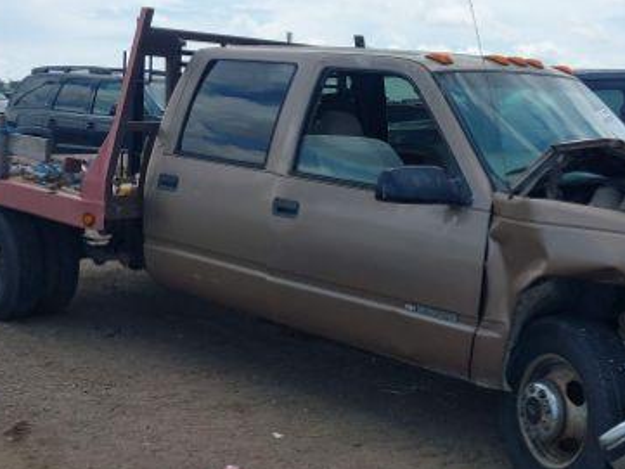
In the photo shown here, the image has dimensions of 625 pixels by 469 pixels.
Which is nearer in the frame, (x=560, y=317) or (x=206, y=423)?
(x=560, y=317)

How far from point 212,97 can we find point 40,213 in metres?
1.50

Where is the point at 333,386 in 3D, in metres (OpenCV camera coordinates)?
(0.13, 0.91, 6.11)

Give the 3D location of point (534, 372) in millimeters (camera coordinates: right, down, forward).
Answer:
(987, 618, 4491)

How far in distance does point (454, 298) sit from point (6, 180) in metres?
3.80

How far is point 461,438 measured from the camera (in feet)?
17.2

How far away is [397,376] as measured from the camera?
20.6 feet

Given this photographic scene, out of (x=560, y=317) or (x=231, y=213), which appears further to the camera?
(x=231, y=213)

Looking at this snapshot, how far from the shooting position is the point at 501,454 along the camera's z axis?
5020mm

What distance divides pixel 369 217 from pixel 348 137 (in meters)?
0.63

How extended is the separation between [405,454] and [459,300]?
0.90 m

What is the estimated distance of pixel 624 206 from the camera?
424cm

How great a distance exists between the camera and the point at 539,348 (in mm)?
4409

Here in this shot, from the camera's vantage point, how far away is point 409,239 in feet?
15.9

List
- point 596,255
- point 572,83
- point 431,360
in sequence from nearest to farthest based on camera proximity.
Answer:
point 596,255 < point 431,360 < point 572,83

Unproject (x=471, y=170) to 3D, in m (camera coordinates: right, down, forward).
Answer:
(0.74, -0.30, 4.72)

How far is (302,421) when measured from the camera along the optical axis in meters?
5.50

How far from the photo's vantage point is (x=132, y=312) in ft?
25.8

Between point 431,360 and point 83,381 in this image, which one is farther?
point 83,381

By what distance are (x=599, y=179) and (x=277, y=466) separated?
6.63 feet

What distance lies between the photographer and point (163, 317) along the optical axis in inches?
305

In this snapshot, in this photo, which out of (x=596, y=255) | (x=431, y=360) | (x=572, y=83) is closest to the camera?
(x=596, y=255)

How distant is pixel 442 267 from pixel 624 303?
2.77 ft
